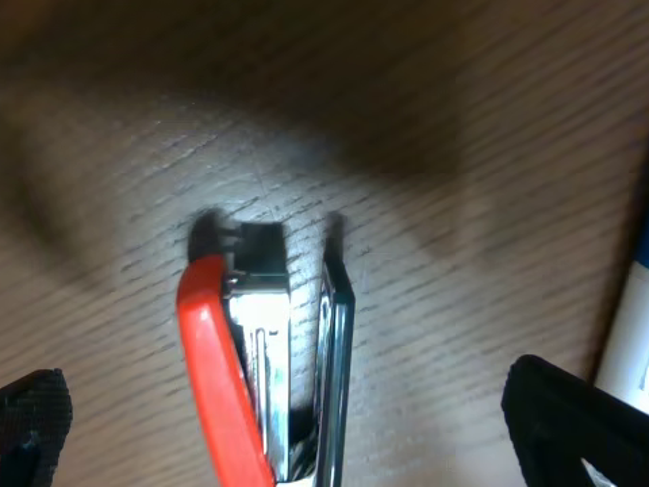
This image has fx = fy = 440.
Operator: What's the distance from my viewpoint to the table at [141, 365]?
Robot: 125 mm
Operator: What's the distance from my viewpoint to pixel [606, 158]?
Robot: 110 mm
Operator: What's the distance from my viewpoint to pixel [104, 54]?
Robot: 86 mm
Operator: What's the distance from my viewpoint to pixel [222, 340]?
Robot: 97 mm
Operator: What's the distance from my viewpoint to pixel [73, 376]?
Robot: 124 mm
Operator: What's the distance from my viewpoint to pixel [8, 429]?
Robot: 70 mm
